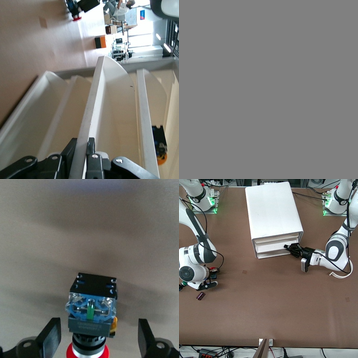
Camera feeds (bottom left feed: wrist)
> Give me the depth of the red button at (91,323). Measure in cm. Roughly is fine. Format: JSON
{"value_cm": 14}
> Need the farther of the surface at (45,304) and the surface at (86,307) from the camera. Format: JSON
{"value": "surface at (45,304)"}
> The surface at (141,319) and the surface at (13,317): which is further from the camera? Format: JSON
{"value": "surface at (13,317)"}
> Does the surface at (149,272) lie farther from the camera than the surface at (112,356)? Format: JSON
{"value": false}
